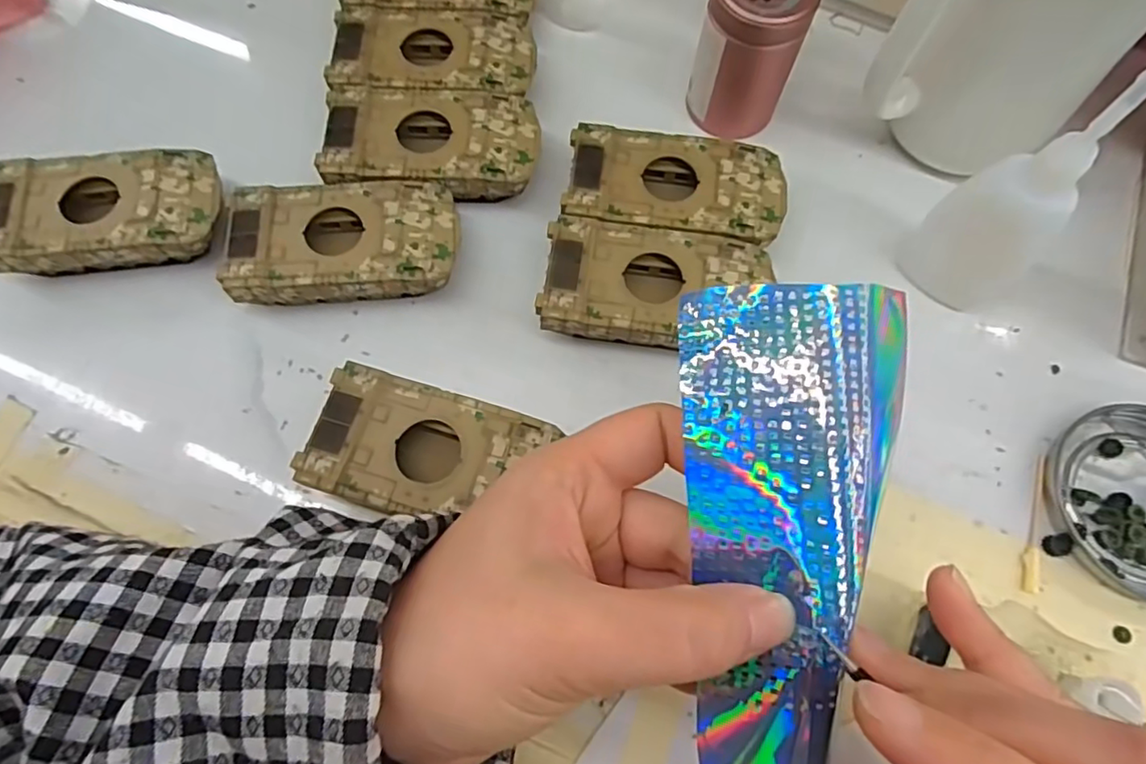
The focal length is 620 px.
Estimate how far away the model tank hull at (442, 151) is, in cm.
28.8
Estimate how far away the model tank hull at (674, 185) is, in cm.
28.3
